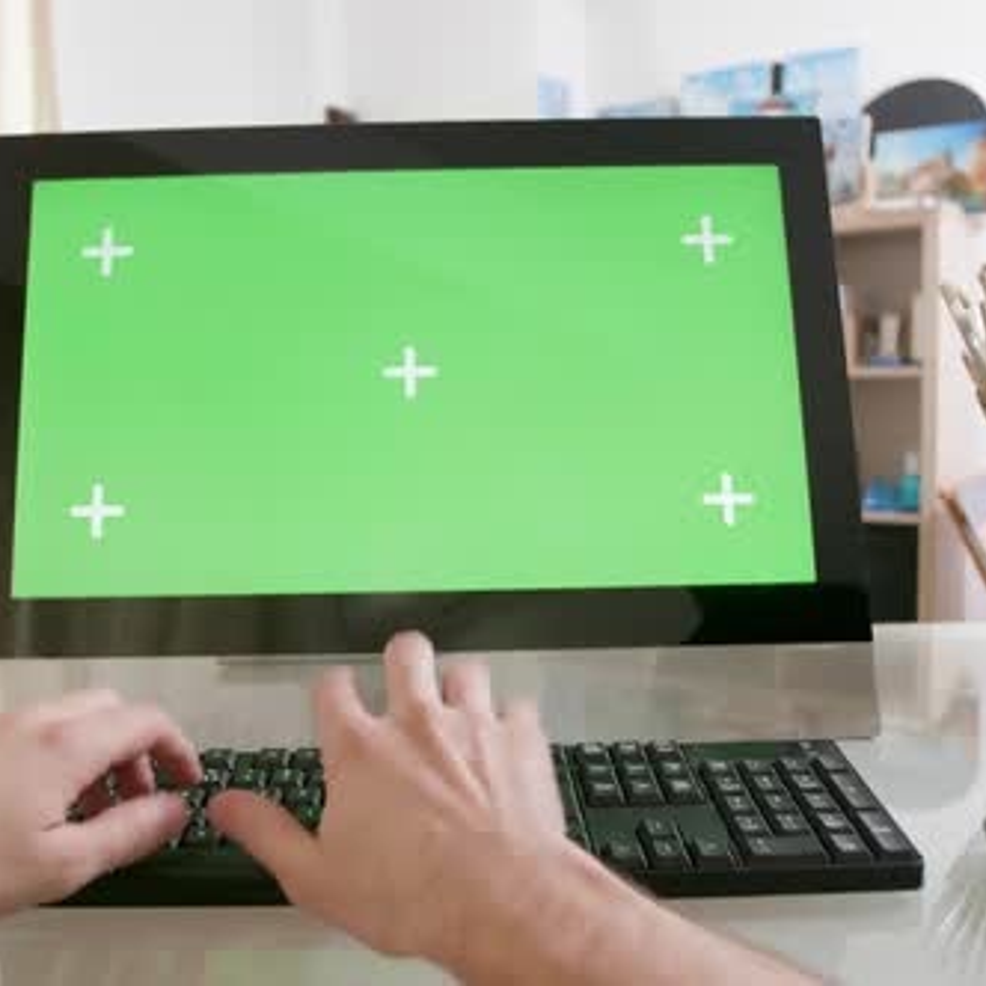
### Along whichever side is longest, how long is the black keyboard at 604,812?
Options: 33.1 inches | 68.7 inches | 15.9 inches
15.9 inches

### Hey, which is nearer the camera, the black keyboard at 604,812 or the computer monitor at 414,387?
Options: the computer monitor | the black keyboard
the black keyboard

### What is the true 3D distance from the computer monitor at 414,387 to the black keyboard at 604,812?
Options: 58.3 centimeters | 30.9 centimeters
30.9 centimeters

